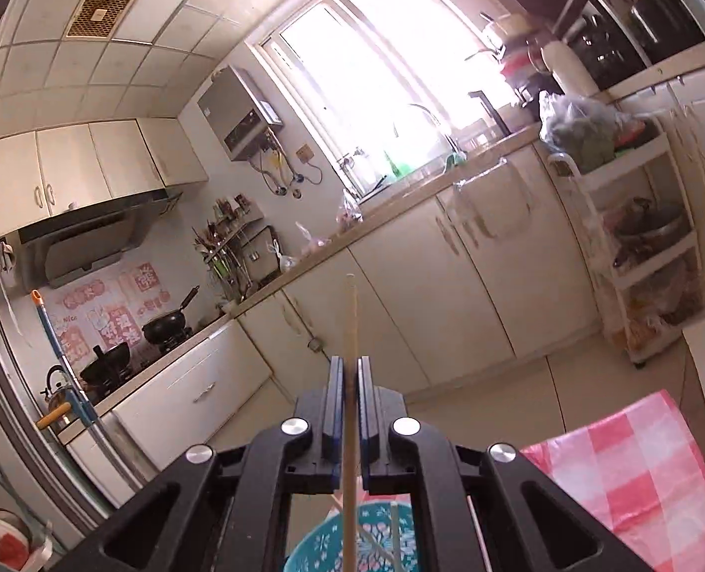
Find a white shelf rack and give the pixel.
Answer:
(650, 238)

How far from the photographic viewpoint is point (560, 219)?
0.80 meters

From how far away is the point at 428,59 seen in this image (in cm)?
122.7

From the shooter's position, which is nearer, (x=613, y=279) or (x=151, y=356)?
(x=613, y=279)

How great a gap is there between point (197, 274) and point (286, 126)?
1.17m

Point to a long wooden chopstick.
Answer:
(350, 328)

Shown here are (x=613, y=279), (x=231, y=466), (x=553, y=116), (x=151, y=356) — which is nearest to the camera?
(x=231, y=466)

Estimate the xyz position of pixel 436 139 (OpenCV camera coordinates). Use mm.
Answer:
(425, -742, 1382)

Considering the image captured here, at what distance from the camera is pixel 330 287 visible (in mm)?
1202

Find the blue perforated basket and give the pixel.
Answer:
(320, 560)

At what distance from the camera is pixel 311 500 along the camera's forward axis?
39.31 inches

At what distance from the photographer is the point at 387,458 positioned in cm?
6.8

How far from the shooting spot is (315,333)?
130.6 cm

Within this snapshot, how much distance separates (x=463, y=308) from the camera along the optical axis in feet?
3.40

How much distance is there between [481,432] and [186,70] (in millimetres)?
2471

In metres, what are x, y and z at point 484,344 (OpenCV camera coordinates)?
(0.491, 0.214, 1.055)

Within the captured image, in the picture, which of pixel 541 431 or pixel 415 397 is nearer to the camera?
pixel 541 431

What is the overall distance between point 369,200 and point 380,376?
35.21 inches

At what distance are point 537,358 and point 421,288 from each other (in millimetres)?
542

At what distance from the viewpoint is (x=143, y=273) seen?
5.344 feet
